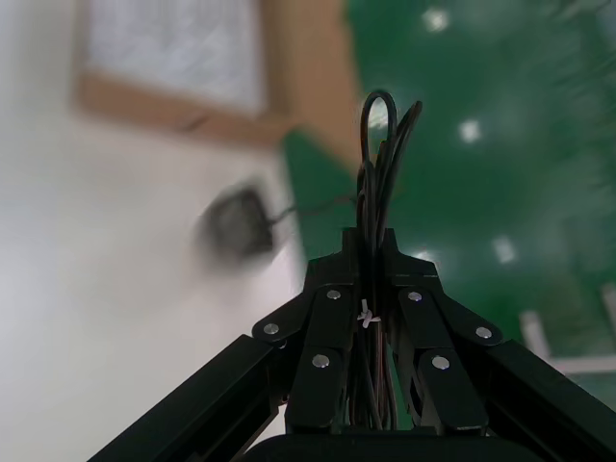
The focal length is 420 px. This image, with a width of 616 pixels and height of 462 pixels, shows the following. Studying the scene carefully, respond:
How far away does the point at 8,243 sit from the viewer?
0.304m

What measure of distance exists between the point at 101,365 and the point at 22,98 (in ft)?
0.693

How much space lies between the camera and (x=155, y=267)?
342 mm

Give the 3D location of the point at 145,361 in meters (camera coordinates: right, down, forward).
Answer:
(-0.118, 0.096, 0.318)

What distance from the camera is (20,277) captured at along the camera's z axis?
30.0cm

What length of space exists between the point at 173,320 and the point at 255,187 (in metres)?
0.144

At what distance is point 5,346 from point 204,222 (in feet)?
0.524

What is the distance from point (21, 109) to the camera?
1.102 ft

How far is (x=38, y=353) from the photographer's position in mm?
292

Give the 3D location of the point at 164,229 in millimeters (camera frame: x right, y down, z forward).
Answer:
(-117, -1, 355)

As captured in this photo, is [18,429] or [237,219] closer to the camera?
[18,429]

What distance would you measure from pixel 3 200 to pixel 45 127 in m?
0.066

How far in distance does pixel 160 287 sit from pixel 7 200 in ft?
0.390

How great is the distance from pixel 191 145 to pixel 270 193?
0.276ft

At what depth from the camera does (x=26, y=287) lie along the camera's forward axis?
29.9cm

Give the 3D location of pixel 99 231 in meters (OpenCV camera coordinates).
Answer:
(-0.157, 0.000, 0.333)

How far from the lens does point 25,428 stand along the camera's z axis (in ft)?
0.909

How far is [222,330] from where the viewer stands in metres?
0.351

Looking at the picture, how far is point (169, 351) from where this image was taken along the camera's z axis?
327 mm
